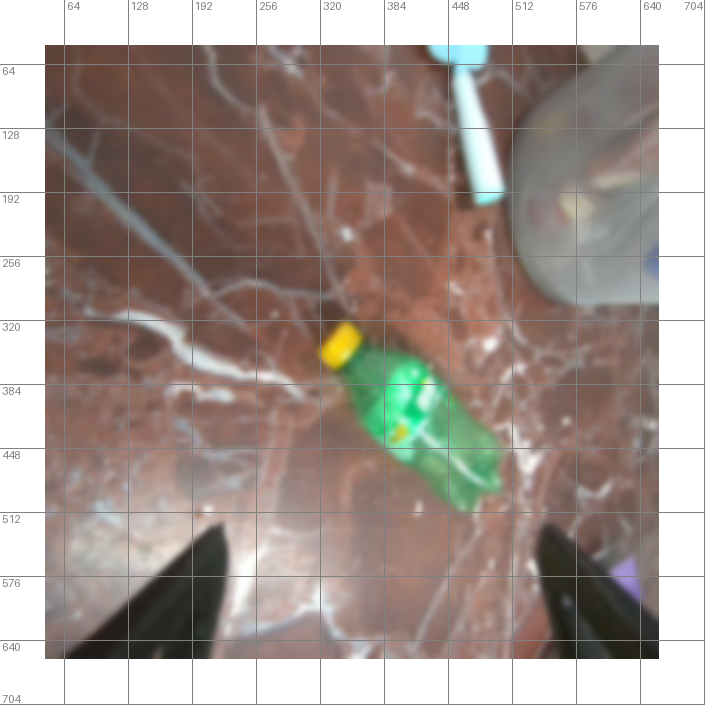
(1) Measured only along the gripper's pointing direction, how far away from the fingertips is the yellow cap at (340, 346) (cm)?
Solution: 14.1 cm.
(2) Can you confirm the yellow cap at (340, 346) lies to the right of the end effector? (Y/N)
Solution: N.
